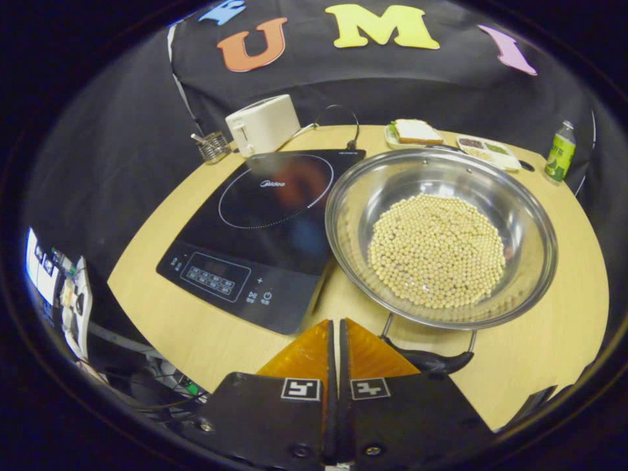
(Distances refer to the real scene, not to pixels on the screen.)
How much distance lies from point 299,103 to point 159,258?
2.424 ft

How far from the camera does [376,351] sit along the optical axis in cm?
9.4

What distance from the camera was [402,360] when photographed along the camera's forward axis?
0.267 ft

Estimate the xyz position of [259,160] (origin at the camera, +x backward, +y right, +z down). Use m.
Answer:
(-0.408, -0.117, -0.178)

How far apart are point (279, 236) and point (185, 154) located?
0.785m

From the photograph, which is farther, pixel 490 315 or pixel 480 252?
pixel 480 252

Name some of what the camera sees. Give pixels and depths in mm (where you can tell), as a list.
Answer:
- induction cooktop (260,229): 263 mm
- wooden tabletop (194,327): 234 mm
- toaster (263,123): 449 mm
- green bottle (558,152)
- plated sandwich (413,131): 425 mm
- beans (436,249): 226 mm

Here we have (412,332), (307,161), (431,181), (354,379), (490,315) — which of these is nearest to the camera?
(354,379)

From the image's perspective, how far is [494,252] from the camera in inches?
7.64

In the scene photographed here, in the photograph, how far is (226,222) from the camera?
0.946ft

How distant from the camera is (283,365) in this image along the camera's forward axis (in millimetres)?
84

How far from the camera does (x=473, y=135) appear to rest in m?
0.512

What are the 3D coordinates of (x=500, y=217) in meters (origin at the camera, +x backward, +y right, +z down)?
(-0.210, 0.264, -0.032)

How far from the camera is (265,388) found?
5.9 centimetres

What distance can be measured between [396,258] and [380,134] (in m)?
0.464

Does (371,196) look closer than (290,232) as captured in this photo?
No

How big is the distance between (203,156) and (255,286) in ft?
1.916

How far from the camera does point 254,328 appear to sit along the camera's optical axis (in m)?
0.223
